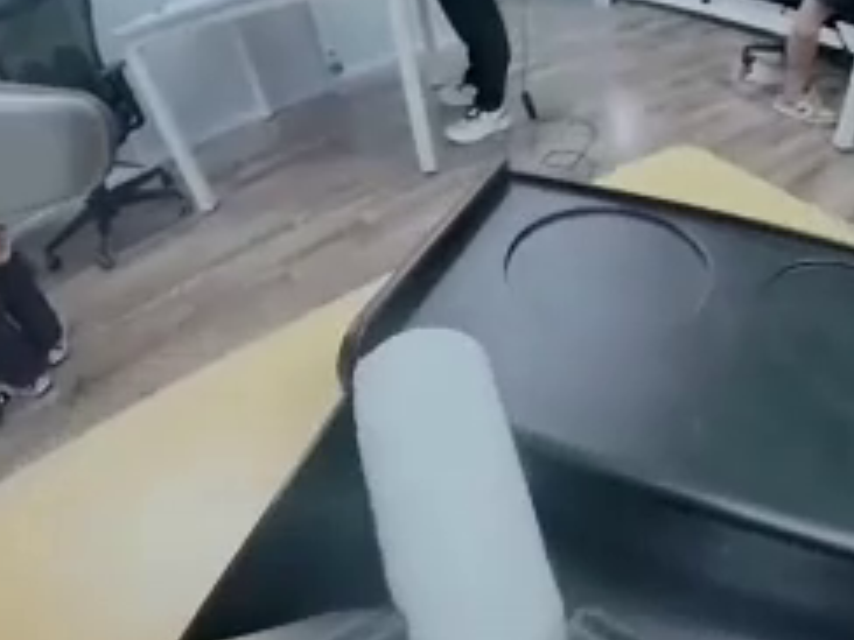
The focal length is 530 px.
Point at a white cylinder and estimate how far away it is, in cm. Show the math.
Position in the image: (456, 529)
Endpoints: (381, 557), (536, 530)
Apparent size = sqrt((536 - 381)^2 + (557 - 530)^2) = 157 px
Real size ≈ 3.4 cm
Depth = focal length * real size / apparent size = 530 * 3.4 / 157 = 11.5 cm
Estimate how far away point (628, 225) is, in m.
0.23
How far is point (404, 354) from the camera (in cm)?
12.1
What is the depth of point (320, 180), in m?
2.00
